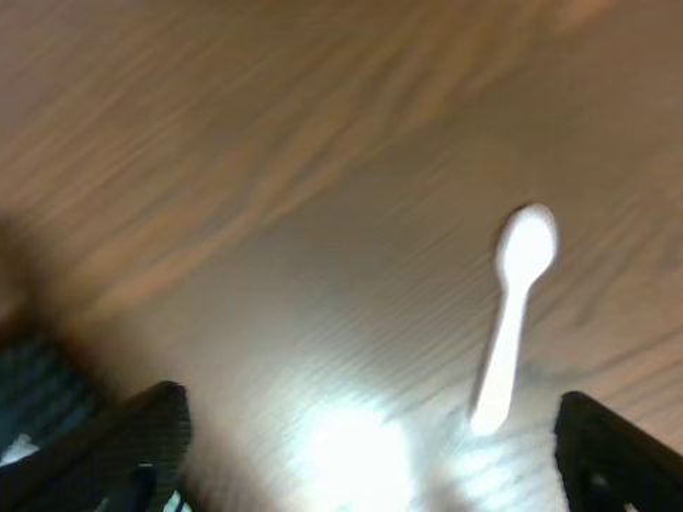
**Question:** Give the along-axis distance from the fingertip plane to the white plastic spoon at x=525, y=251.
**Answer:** Still 21.3 centimeters.

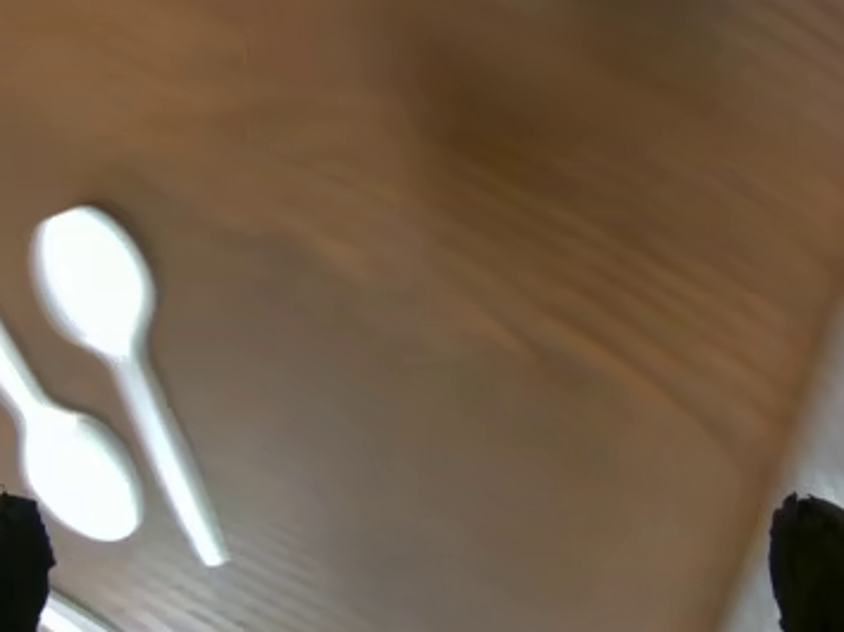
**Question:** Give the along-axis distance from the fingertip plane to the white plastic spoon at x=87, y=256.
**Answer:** Still 24.4 centimeters.

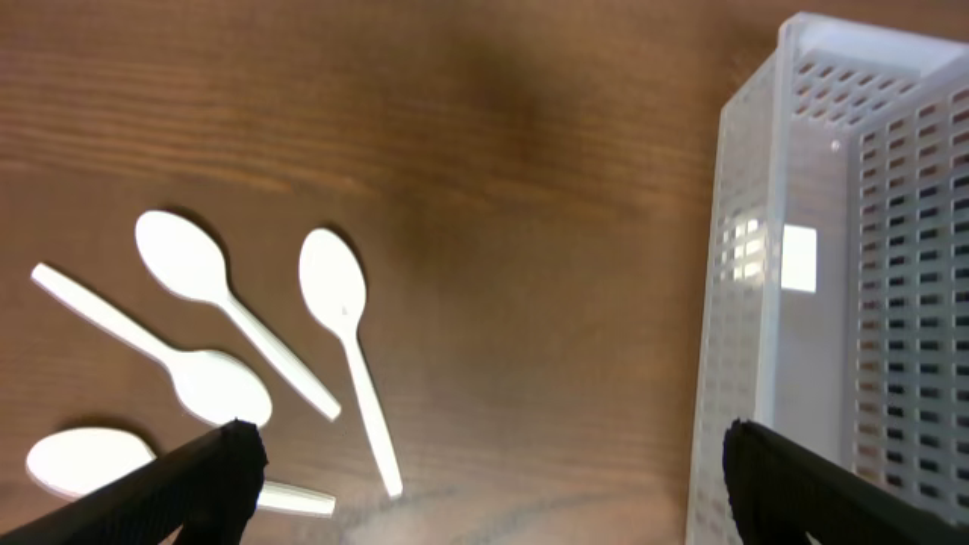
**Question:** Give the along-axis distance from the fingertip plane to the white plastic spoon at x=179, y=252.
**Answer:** Still 20.9 centimeters.

